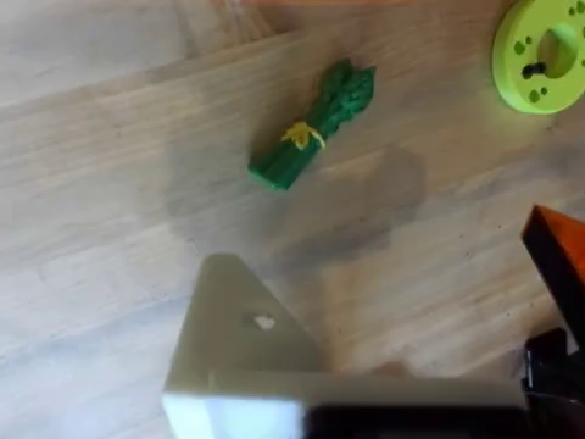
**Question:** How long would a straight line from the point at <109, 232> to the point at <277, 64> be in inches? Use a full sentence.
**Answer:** Between the point at <109, 232> and the point at <277, 64>, the distance is 6.2in.

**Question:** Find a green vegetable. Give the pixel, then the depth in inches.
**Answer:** <310, 126>, 11.8in

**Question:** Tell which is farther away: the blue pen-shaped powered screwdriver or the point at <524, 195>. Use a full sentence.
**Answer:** The camera can't see the blue pen-shaped powered screwdriver from here.

